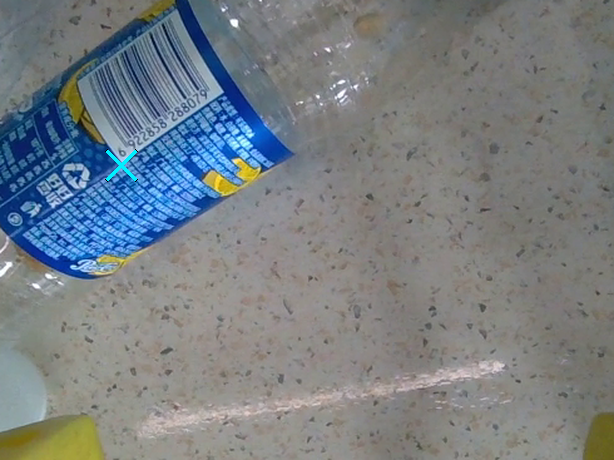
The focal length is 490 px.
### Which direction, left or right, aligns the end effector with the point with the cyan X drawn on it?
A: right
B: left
B

